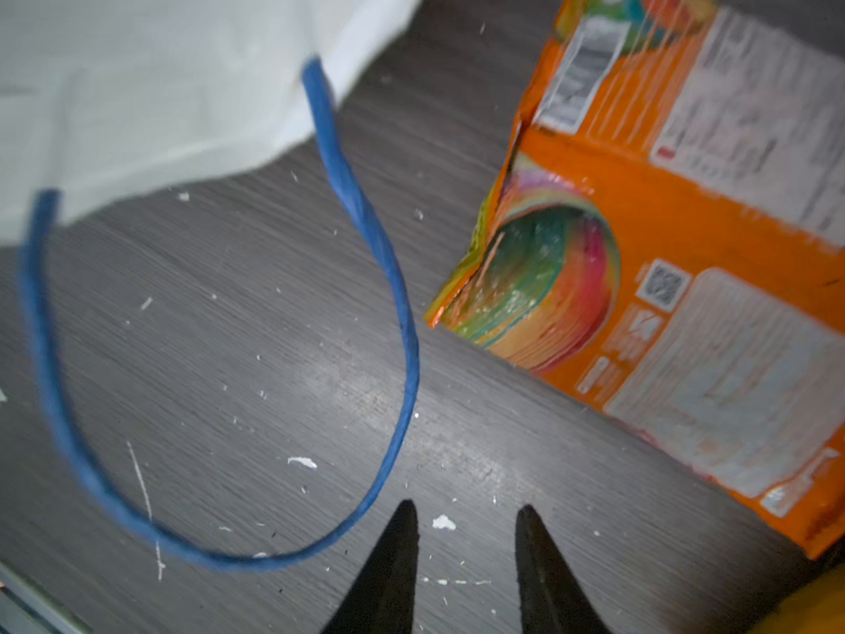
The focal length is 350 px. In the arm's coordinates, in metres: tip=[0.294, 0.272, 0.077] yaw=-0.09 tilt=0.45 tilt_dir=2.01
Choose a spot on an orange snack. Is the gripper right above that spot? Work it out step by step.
Orange snack: pixel (726, 262)
Spot straight below the gripper: (497, 429)
Gap right in the image: about 0.074 m
Gap up in the image: about 0.065 m
Image right, in the arm's axes = (cos(yaw), sin(yaw)) = (cos(-0.09), sin(-0.09)) = (0.996, -0.090)
Image up, in the arm's axes = (-sin(yaw), cos(yaw)) = (0.090, 0.996)
Move = gap right * image right + gap up * image up = 0.074 * (0.996, -0.090) + 0.065 * (0.090, 0.996) = (0.080, 0.058) m
New position = tip + move = (0.294, 0.272) + (0.080, 0.058) = (0.374, 0.330) m
Distance to move = sqrt(0.080^2 + 0.058^2) = 0.099 m
Lined up (within 0.02 m)? 0.099 >= 0.02, so no
